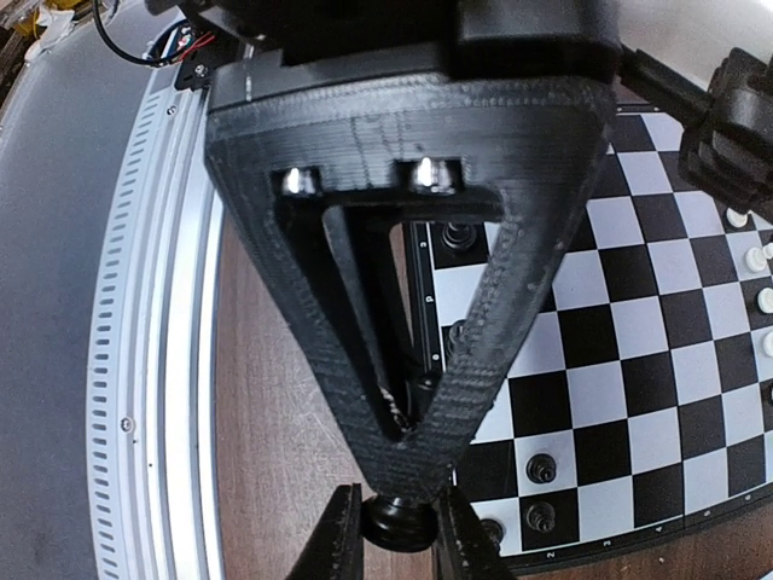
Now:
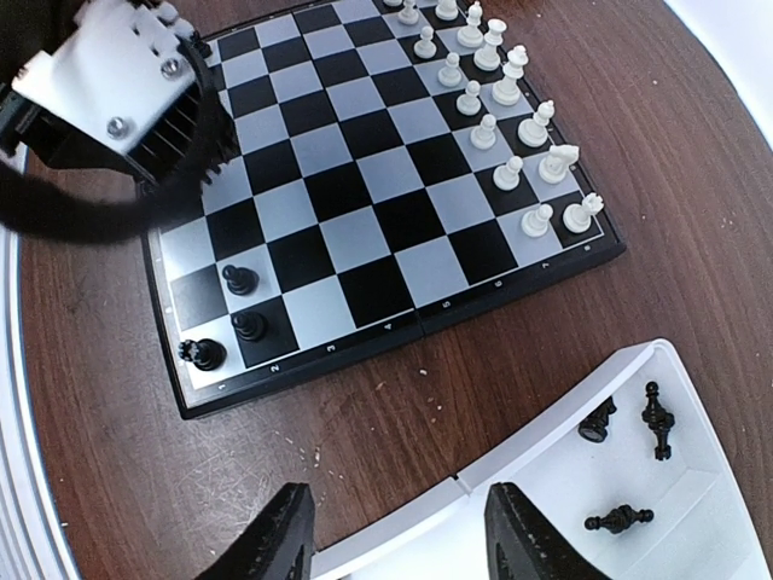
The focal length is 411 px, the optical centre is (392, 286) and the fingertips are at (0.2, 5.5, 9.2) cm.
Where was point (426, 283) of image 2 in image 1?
[699, 492]
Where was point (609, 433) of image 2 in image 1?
out of view
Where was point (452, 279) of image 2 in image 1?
[718, 490]
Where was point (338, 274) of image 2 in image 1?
[633, 476]
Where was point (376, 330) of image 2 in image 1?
[648, 531]
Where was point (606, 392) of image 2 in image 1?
out of view
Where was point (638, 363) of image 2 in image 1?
out of view
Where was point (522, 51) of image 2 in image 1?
out of view
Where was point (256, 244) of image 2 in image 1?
[563, 428]
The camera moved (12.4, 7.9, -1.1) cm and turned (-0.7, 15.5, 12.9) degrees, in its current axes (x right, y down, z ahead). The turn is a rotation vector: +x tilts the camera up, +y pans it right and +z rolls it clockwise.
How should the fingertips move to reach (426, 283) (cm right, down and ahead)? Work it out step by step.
Same point in image 1: (699, 492)
Lens distortion: too large to triangulate
Depth by eye ~ 21.9 cm
Right of the camera = (x - centre x) * depth / focal length = (426 - 392) * 21.9 / 411 = 1.8 cm
Down from the camera = (y - centre y) * depth / focal length = (283 - 286) * 21.9 / 411 = -0.2 cm
Offset = (right, down, depth) - fingertips = (1.8, -0.2, 21.9) - (0.2, 5.5, 9.2) = (1.6, -5.7, 12.7) cm
If I closed now, would that point be between the fingertips? no
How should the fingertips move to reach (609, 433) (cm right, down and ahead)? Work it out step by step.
Same point in image 1: out of view, so can't triangulate
Depth by eye ~ 21.3 cm
Right of the camera ~ 13.1 cm
Down from the camera ~ 8.9 cm
Offset = (right, down, depth) - fingertips = (13.1, 8.9, 21.3) - (0.2, 5.5, 9.2) = (12.9, 3.4, 12.1) cm
If I closed now, would that point be between the fingertips? no
